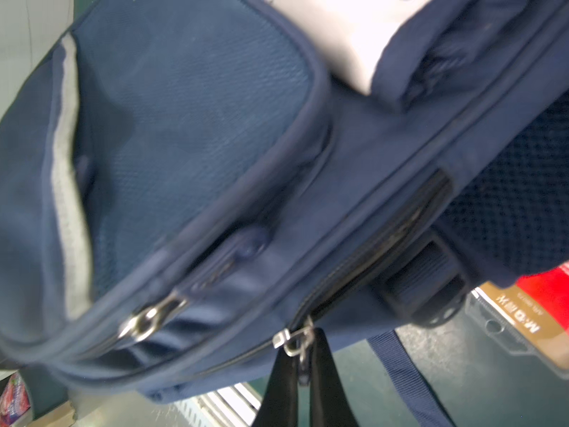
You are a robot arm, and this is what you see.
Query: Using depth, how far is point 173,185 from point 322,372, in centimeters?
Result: roughly 6.7 cm
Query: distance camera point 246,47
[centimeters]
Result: It's roughly 7.6 cm from the lens.
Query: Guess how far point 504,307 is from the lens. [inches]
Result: 6.1 in or so.
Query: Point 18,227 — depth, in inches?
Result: 3.8 in.
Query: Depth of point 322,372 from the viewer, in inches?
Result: Somewhere near 2.8 in.
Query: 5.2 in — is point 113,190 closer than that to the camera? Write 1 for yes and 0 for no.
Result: 1
